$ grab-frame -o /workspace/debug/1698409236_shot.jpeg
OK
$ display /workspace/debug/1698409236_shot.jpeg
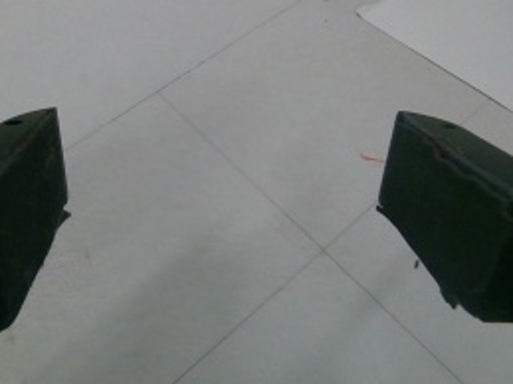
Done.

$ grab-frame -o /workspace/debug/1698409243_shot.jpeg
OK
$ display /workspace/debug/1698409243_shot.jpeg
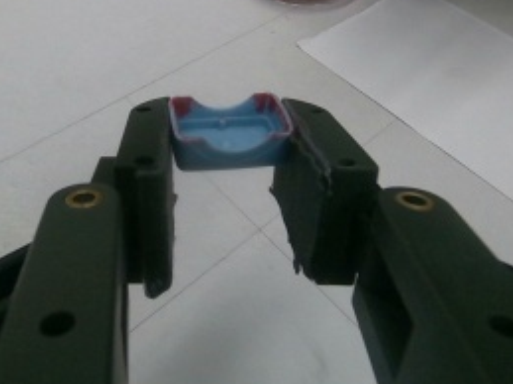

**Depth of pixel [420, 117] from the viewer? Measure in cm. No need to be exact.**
22 centimeters.

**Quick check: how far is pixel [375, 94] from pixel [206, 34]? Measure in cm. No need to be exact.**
9 centimeters.

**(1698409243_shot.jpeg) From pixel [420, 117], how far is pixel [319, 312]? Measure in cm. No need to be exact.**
12 centimeters.

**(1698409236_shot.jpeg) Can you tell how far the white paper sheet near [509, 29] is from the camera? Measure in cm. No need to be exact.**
20 centimeters.

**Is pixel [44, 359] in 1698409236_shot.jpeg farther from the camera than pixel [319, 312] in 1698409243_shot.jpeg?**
No.

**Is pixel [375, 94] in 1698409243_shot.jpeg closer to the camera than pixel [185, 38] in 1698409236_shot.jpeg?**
No.

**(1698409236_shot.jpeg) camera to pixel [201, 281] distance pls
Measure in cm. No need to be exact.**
14 centimeters.

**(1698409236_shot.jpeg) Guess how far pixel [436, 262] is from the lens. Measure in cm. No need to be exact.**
9 centimeters.

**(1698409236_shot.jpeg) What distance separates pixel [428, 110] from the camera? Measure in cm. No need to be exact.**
18 centimeters.

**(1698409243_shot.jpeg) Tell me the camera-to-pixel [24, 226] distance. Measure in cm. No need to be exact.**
16 centimeters.

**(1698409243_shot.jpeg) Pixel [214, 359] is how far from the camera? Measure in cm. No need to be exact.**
14 centimeters.

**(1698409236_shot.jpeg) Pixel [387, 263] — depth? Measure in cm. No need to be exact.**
14 centimeters.

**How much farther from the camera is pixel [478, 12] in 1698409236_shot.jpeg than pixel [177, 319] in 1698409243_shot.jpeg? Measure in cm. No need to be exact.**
6 centimeters.

